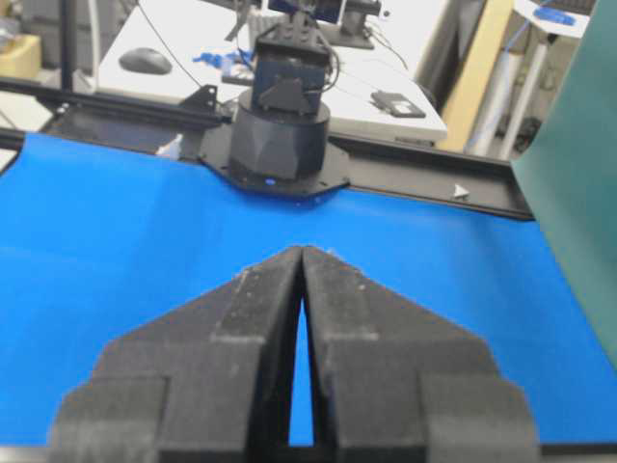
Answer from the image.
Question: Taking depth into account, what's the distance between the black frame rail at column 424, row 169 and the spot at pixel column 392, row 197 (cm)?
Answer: Looks like 10.8 cm.

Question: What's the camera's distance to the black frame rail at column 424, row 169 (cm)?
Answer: Estimated at 90.5 cm.

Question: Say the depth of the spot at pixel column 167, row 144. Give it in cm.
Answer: I'd estimate 83.8 cm.

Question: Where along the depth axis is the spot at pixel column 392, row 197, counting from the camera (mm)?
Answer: Roughly 826 mm from the viewpoint.

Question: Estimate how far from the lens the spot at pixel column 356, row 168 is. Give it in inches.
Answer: The depth is 34.1 in.

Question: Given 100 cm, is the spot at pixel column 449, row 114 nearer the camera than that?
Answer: nope

